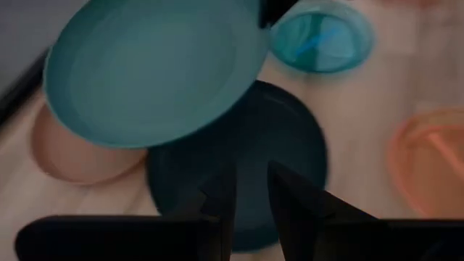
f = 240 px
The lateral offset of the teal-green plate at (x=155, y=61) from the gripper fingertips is 9.2cm left.
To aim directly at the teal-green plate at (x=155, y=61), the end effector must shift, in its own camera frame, up.
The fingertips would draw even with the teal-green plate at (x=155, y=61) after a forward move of 15.7cm.
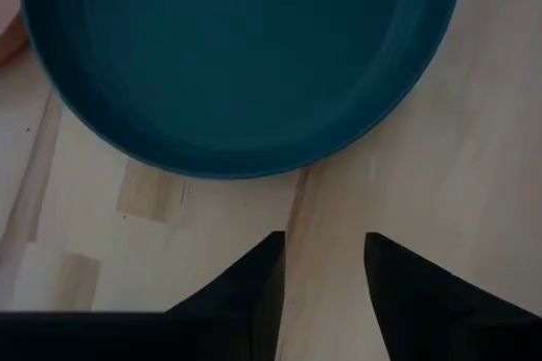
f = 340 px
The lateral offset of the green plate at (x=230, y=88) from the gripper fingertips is 4.4cm left.
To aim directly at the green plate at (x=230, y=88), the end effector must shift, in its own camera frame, up.
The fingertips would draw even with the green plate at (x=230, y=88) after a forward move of 7.7cm.
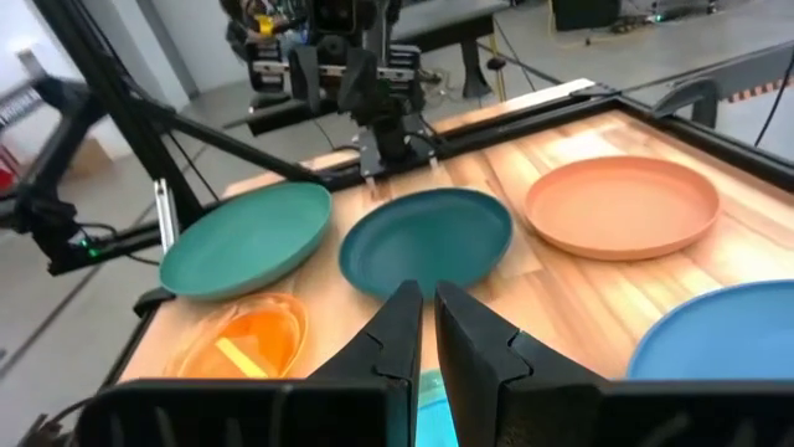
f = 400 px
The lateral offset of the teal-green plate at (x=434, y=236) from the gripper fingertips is 3.6cm right.
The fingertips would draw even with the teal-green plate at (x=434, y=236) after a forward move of 35.6cm.
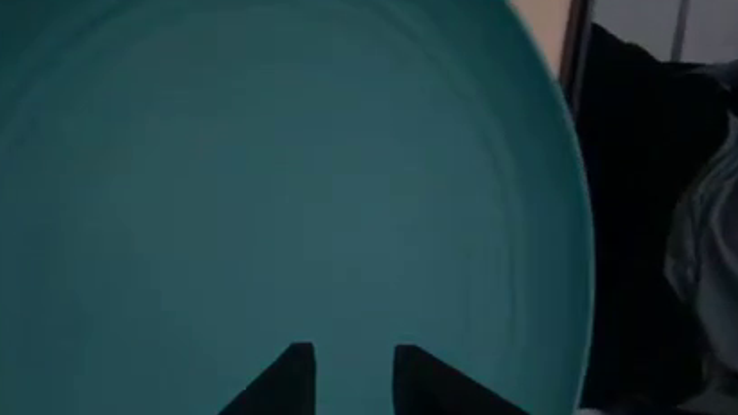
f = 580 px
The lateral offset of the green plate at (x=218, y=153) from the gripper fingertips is 3.8cm left.
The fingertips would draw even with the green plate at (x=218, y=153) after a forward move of 8.3cm.
